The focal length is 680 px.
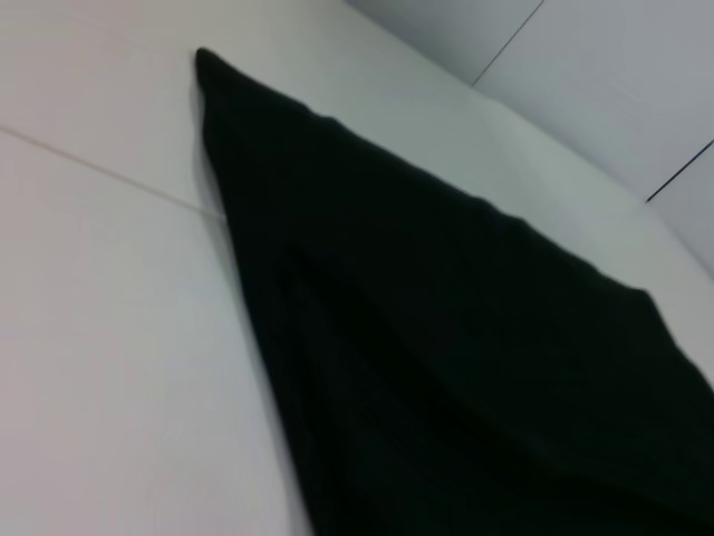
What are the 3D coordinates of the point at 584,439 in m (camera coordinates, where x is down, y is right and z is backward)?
(0.097, 0.135, -0.394)

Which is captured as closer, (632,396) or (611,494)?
(611,494)

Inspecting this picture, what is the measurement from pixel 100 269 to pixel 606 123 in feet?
3.241

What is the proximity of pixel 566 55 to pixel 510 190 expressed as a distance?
1.470 ft

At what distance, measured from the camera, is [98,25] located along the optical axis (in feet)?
1.299

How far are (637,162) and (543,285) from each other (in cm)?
69.7

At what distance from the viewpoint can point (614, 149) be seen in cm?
110.7

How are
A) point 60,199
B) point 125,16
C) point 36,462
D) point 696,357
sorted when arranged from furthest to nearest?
1. point 696,357
2. point 125,16
3. point 60,199
4. point 36,462

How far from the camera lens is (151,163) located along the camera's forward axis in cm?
33.0

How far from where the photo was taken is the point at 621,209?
91.2 centimetres

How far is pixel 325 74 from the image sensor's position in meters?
0.581

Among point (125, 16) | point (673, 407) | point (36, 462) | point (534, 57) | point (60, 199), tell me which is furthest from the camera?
point (534, 57)

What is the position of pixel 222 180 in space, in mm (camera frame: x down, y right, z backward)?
(-48, -67, -360)

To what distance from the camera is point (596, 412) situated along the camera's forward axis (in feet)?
1.414

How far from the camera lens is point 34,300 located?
0.232 m

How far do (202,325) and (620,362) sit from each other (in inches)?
14.25

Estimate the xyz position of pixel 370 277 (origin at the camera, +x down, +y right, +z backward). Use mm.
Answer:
(3, 12, -374)

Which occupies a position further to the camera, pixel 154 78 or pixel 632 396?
pixel 632 396

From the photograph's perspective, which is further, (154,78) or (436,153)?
(436,153)

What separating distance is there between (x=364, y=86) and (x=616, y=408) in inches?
13.79

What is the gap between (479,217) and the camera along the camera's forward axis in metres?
0.546

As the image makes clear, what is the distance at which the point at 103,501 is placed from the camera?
197 mm

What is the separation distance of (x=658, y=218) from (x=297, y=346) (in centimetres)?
87.6
